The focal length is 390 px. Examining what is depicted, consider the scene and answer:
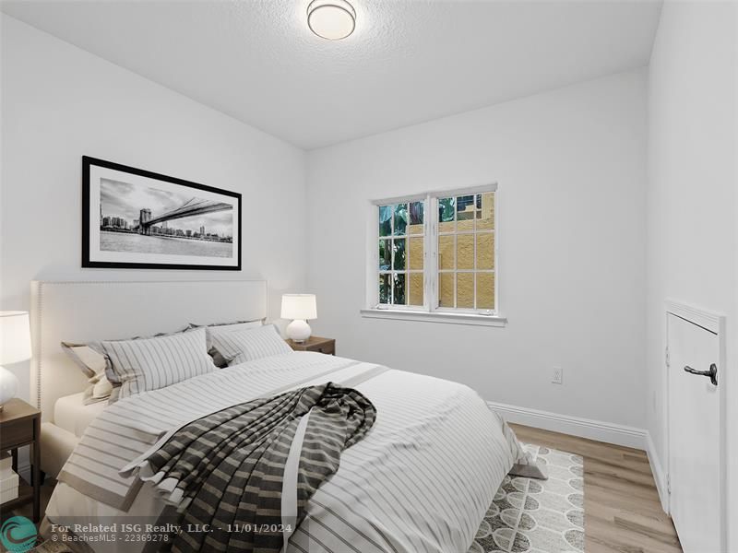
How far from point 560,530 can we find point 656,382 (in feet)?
3.63

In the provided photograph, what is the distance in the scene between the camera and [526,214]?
3133 mm

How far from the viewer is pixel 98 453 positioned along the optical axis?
1707mm

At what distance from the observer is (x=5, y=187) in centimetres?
218

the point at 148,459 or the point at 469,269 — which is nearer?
the point at 148,459

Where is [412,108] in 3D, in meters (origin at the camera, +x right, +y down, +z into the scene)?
(0.38, -1.45, 3.32)

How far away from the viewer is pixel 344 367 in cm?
264

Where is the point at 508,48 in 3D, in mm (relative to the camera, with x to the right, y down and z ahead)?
(893, -1459, 2471)

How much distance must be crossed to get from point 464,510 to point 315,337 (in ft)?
8.71

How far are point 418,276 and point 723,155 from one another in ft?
9.08

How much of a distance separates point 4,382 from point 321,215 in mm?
2963

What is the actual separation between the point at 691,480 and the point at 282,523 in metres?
1.53

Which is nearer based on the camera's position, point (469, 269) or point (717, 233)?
point (717, 233)

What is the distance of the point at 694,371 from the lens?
1317mm

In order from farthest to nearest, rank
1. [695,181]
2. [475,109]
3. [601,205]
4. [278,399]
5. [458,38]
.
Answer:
[475,109], [601,205], [458,38], [278,399], [695,181]

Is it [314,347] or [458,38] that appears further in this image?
[314,347]

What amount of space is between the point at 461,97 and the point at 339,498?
299 cm

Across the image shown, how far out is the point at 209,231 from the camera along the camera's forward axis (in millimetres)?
3303

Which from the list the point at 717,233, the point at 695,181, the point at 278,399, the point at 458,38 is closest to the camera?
the point at 717,233

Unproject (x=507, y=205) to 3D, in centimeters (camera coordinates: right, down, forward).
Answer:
(115, -59, 321)

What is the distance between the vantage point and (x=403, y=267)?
12.9 ft

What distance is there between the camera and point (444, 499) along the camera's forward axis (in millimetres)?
1451

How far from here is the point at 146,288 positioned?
275 centimetres
